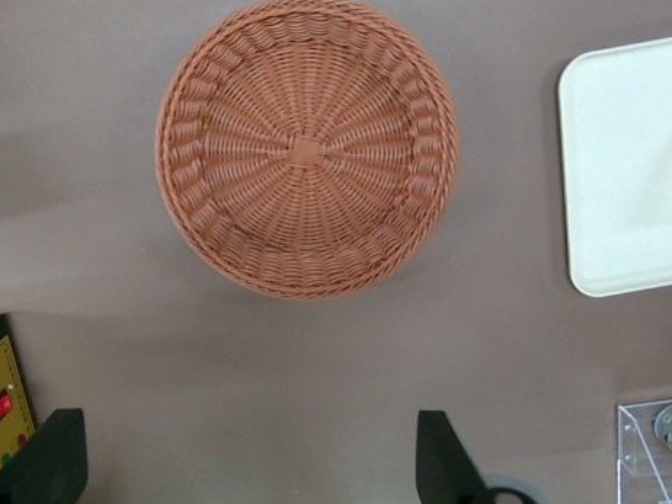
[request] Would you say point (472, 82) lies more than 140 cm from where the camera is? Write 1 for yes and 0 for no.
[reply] 0
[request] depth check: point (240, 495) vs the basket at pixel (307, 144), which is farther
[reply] point (240, 495)
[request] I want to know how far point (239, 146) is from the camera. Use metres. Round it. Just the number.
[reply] 0.58
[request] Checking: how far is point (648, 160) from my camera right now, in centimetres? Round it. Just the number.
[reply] 62
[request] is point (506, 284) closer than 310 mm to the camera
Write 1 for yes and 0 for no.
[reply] 0
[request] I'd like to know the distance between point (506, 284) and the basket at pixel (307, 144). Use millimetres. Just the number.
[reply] 275
